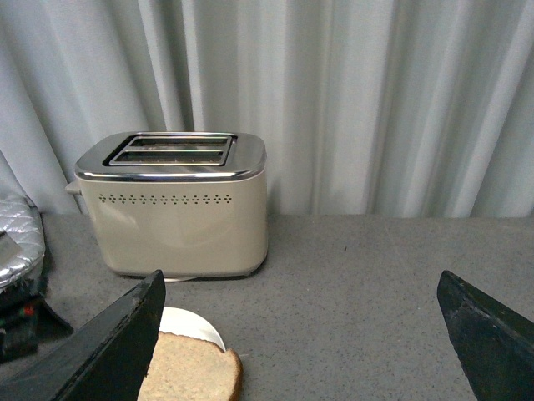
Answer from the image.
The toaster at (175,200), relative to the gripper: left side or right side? left
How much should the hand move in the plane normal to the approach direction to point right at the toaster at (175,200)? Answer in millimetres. 124 left, 133 down
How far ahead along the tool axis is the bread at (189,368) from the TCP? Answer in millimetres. 143
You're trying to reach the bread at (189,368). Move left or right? left
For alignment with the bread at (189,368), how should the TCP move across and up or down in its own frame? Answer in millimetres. 92 left, 260 down
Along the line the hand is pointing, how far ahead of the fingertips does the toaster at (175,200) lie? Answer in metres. 0.286
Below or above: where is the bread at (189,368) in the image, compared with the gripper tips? below
